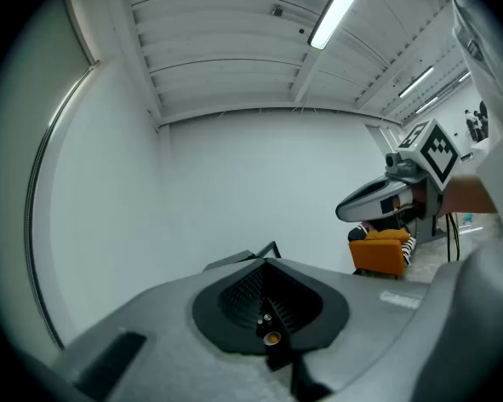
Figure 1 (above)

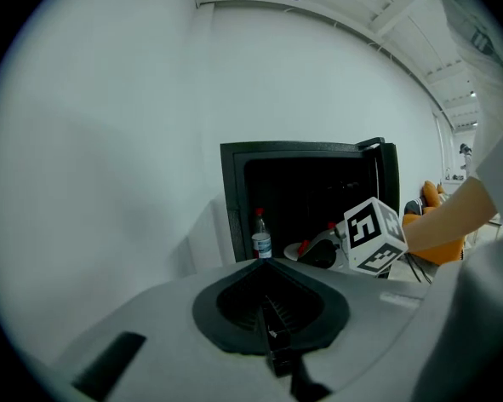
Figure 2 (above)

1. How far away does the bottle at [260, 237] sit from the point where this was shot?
0.405 m
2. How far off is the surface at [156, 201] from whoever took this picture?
0.381 m
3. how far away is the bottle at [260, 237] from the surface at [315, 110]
0.757 m
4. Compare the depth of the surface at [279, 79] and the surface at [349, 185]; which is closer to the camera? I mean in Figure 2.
the surface at [349, 185]
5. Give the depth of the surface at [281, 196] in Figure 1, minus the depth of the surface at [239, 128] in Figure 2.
0.789 m
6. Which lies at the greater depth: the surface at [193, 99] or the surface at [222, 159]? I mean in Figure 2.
the surface at [193, 99]
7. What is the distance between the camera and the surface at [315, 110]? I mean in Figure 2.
0.600 m
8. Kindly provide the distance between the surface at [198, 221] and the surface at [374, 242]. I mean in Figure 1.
1.835 m
